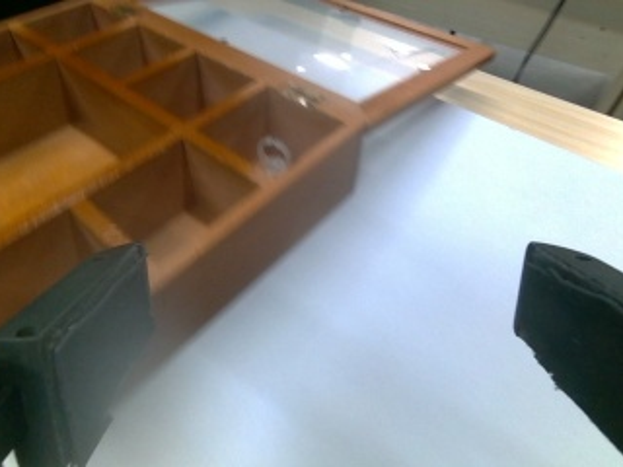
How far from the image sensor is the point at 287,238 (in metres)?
0.215

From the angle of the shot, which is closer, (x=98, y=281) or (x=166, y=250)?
(x=98, y=281)

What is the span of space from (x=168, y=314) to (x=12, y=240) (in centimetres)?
6.9

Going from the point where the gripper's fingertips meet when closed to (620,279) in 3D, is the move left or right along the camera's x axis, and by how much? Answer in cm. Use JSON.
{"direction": "right", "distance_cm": 5.0}

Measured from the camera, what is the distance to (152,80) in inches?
9.91

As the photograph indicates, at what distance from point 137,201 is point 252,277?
6.8cm

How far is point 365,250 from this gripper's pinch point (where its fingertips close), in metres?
0.118

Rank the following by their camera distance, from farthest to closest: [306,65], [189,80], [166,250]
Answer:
[306,65], [189,80], [166,250]

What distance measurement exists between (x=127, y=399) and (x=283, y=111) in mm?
168

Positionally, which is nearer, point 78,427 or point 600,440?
point 78,427

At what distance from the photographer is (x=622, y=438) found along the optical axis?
7.1 centimetres

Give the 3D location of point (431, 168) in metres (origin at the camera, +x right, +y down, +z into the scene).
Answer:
(0.076, -0.042, 0.272)

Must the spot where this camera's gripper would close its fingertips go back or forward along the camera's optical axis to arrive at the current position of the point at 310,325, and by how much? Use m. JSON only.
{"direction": "forward", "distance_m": 0.086}

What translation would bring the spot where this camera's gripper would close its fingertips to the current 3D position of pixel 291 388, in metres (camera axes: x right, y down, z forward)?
(-0.013, 0.059, 0.066)

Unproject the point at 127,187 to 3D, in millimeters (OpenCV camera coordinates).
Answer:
(-87, -22, 197)

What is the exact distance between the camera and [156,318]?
160mm

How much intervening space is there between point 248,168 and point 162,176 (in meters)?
0.049

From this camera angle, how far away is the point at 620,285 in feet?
0.244

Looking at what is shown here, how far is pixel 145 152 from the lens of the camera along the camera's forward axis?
19.9cm

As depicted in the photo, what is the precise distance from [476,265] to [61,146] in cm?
26.9

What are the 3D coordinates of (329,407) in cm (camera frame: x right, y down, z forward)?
(0.7, 7.2, 17.4)

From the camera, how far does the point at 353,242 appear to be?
0.760 feet

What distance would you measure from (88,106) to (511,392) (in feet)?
0.927

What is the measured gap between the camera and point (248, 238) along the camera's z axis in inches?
7.26

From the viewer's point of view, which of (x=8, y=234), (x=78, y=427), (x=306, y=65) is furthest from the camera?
(x=306, y=65)

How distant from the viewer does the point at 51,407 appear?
0.060 metres

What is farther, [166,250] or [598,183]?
[598,183]
